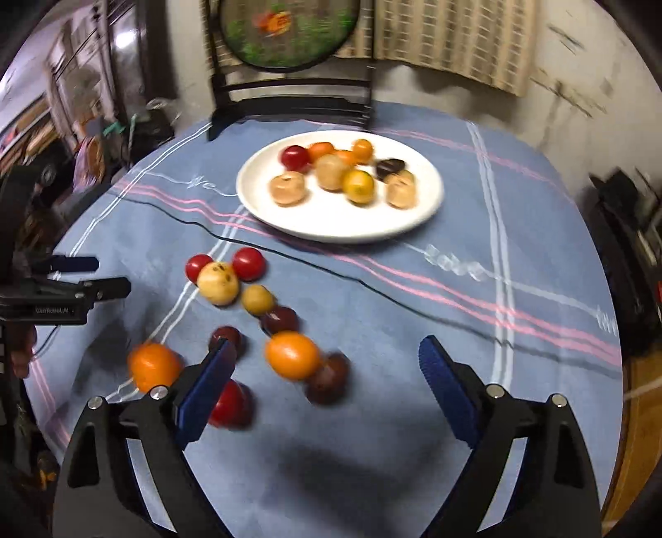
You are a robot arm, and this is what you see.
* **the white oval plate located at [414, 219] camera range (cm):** 22.6
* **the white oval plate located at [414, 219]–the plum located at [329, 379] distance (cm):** 16.2
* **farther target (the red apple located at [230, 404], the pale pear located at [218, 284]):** pale pear
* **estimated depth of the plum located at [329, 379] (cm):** 14.3
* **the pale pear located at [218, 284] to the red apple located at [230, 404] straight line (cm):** 9.9
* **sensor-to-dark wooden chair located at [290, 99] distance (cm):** 43.5
